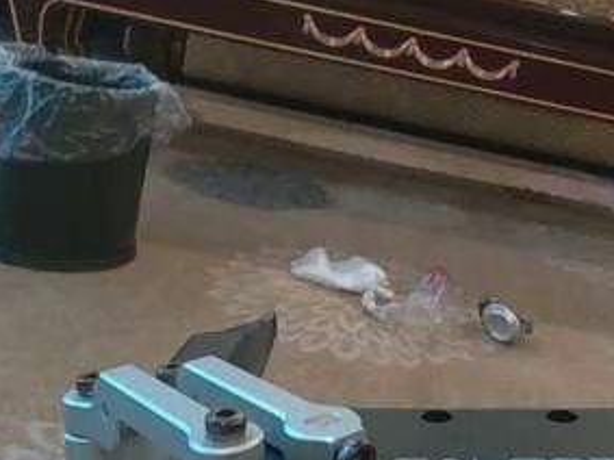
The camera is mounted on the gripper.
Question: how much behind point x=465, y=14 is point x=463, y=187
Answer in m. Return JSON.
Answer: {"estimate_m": 0.59}

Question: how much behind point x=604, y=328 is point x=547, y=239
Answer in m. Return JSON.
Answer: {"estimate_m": 0.50}

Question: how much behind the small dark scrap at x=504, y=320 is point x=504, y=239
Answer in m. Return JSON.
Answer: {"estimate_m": 0.59}

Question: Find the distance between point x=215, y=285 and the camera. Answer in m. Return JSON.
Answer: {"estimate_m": 1.30}

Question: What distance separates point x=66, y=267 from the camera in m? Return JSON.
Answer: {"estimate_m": 1.26}

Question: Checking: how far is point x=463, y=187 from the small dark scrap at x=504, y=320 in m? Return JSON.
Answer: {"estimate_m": 1.08}

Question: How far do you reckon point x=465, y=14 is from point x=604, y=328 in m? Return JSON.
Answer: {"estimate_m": 0.70}

